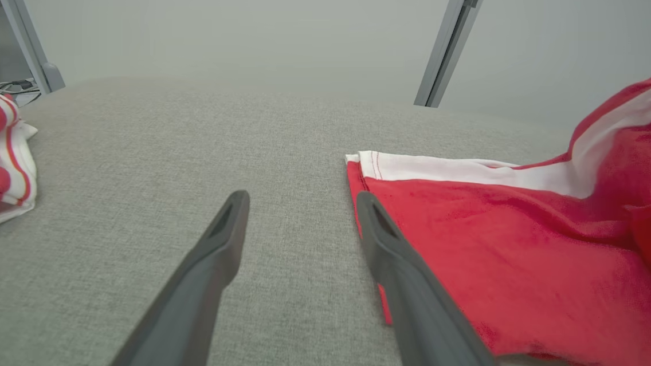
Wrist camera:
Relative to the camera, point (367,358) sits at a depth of 14.1 cm.
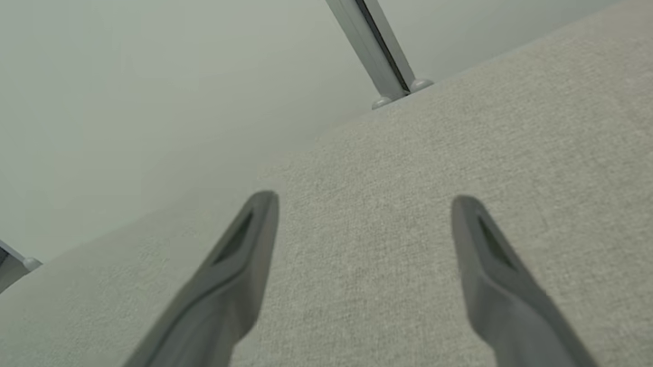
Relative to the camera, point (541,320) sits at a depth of 6.8 cm.
